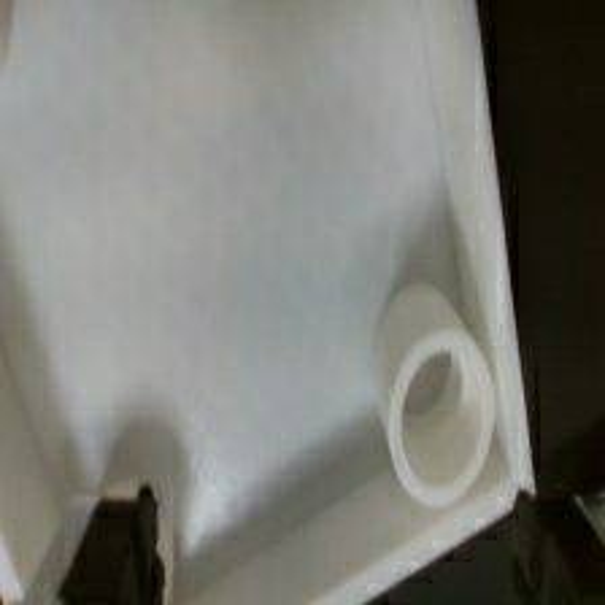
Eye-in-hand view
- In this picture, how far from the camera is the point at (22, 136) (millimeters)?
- It's 135 mm away.
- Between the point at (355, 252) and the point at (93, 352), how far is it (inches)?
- Straight line: 3.7 in.
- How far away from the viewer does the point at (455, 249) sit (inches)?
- 5.9 in or so.
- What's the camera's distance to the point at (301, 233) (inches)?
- The camera is 5.8 in from the point at (301, 233).
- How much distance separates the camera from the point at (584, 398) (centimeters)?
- Roughly 16.9 cm.
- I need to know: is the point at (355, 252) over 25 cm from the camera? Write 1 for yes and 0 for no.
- 0
